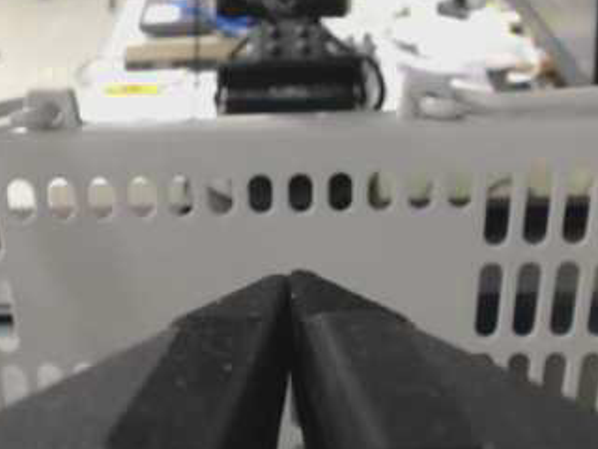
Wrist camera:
Could you estimate how far the spot at (427, 420) is from the camera? Seen from the camera, the spot at (427, 420) lies at a depth of 3.7 inches.
Quick check: how far is the spot at (384, 423) from the spot at (339, 326)? As the crow flies, the spot at (384, 423) to the spot at (339, 326) is 1.2 inches.
From where this photo was taken, how far away is the spot at (339, 326)? The distance between the lens and the spot at (339, 326) is 4.9 inches.
distance the spot at (427, 420) and the spot at (369, 326) Between the spot at (427, 420) and the spot at (369, 326), the distance is 1.2 inches.
How far does the camera sit from the spot at (512, 420)? In camera coordinates, the spot at (512, 420) has a depth of 3.7 inches.
